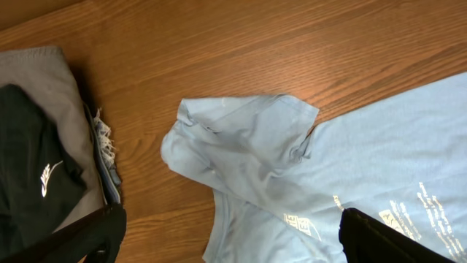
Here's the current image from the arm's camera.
Gripper needs to go left or right to reach the small white logo at column 45, row 178?
My answer: left.
Where does the black garment at column 30, row 182 sit, left or right, with respect to the gripper?
Pretty sure it's left.
Along the approach direction, how far must the gripper still advance to reach the small white logo at column 45, row 178, in millimetres?
Looks like 157 mm.
